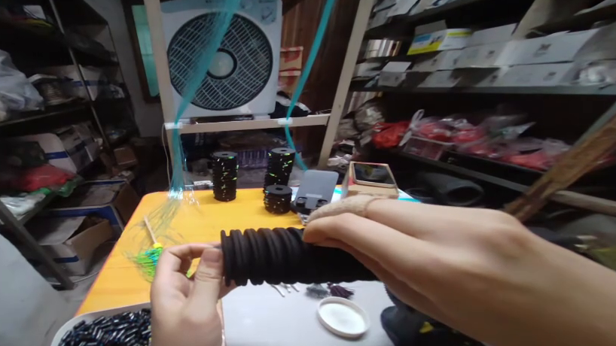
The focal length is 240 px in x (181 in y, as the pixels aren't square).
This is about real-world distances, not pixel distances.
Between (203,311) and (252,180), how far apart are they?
0.78 metres

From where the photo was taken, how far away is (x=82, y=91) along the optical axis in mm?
1181

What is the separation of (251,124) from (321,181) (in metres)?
0.28

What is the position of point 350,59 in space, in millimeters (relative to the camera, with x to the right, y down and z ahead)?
(77, -336, 684)

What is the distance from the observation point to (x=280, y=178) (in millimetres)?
610

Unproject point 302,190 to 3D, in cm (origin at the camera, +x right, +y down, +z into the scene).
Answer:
(-1.0, 4.9, 53.6)

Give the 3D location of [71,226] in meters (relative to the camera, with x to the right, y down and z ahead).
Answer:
(-1.040, 0.306, 0.776)

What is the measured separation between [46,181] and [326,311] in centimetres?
112.6

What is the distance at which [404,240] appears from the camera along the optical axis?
4.69 inches

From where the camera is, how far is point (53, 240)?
0.66m

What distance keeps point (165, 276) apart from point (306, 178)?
0.43m

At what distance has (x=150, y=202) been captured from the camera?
501mm

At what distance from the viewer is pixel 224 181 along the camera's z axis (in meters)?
0.54

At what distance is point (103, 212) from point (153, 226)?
0.81 m

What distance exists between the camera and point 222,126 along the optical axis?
0.62 meters

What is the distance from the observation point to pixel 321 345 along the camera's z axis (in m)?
0.25

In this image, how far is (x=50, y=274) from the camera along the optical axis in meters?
0.63
